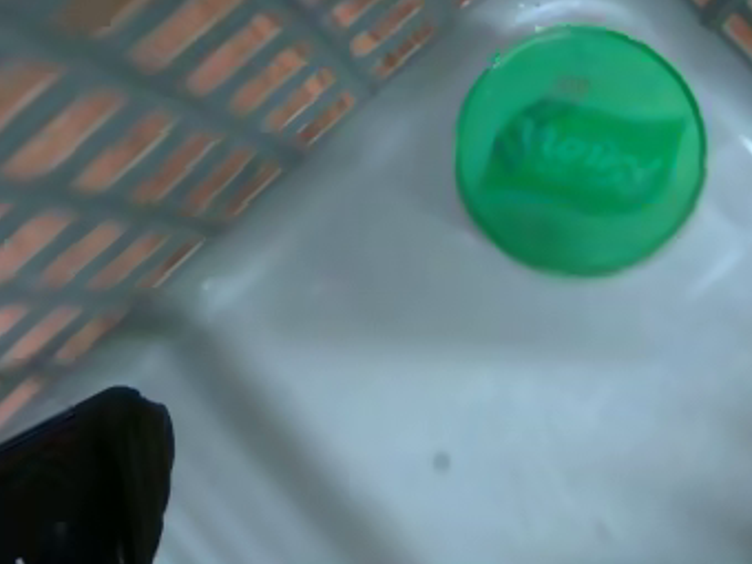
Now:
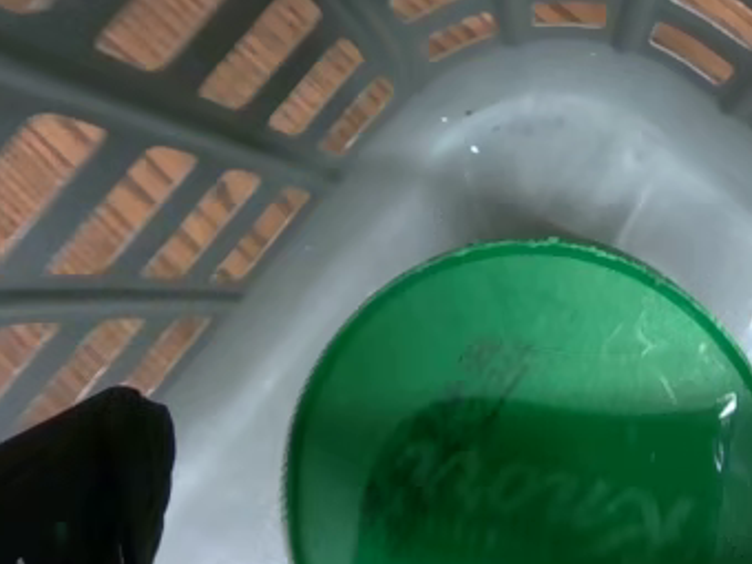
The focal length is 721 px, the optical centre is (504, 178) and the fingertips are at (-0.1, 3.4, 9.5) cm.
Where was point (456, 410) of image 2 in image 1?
[547, 107]
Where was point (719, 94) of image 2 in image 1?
[702, 11]
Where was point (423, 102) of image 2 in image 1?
out of view
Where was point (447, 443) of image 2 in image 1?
[540, 121]
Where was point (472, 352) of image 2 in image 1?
[559, 81]
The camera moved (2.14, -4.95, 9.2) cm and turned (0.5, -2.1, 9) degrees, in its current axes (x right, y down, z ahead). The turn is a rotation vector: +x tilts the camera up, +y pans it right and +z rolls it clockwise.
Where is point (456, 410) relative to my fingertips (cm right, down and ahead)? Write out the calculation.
Same point in image 1: (547, 107)
Lens distortion: small
Without the rotation = (547, 107) rotated by (-0.5, 2.1, -9) degrees = (562, 105)
Parallax in y = 105 − 410 = -305 px
Pixels from centre = 105 − 178 = -73 px
Depth = (focal length × move down − pixels from centre × move ahead) / parallax = (721 × (-4.95) − (-73) × 9.2) / (-305) = (-3568.95 − (-671.6)) / (-305) = -2897.35 / (-305) = 9.5 cm
Right of the camera = (x − centre x) × depth / focal length = (456 − 504) × 9.5 / 721 = -0.6 cm
Down from the camera = (y − centre y) × depth / focal length = (410 − 178) × 9.5 / 721 = 3.1 cm
Offset = (right, down, depth) − fingertips = (-0.6, 3.1, 9.5) − (-0.1, 3.4, 9.5) = (-0.5, -0.3, 0.0) cm
Would the fingertips close on that exact spot? yes
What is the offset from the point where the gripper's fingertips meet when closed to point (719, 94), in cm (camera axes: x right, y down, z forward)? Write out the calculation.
Same point in image 1: (702, 11)
Lens distortion: small
Without the rotation = (702, 11) rotated by (-0.5, 2.1, -9) degrees = (702, -15)
Parallax in y = -15 − 94 = -109 px
Pixels from centre = -15 − 178 = -193 px
Depth = (focal length × move down − pixels from centre × move ahead) / parallax = (721 × (-4.95) − (-193) × 9.2) / (-109) = (-3568.95 − (-1775.6)) / (-109) = -1793.35 / (-109) = 16.5 cm
Right of the camera = (x − centre x) × depth / focal length = (719 − 504) × 16.5 / 721 = 4.9 cm
Down from the camera = (y − centre y) × depth / focal length = (94 − 178) × 16.5 / 721 = -1.9 cm
Offset = (right, down, depth) − fingertips = (4.9, -1.9, 16.5) − (-0.1, 3.4, 9.5) = (5.0, -5.3, 7.0) cm
Would the fingertips close on that exact spot? no
